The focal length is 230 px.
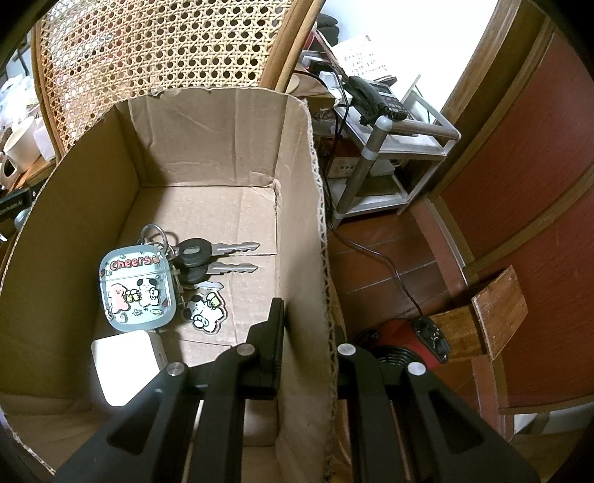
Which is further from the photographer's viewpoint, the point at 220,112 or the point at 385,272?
the point at 385,272

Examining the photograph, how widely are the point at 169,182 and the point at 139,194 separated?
0.038 m

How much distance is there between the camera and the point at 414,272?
2.432 feet

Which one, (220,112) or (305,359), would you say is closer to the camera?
(305,359)

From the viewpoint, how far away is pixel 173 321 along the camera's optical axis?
0.153 m

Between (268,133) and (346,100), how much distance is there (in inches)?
19.64

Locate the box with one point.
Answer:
(297, 208)

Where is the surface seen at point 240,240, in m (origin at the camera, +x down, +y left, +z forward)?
(-0.006, 0.047, 0.192)

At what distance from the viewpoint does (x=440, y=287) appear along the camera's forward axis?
28.89 inches

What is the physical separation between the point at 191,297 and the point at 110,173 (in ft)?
0.428

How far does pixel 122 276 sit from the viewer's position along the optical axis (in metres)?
0.117

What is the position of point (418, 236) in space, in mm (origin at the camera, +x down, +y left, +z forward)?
(-44, -486, 817)

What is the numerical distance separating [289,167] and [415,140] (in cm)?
54.9

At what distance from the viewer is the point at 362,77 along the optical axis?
0.567m

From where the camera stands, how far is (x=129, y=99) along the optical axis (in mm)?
122

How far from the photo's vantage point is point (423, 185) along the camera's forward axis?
68.4cm

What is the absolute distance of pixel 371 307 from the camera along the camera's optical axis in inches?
26.07

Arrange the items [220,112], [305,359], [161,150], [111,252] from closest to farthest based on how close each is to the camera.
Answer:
[305,359] → [111,252] → [220,112] → [161,150]
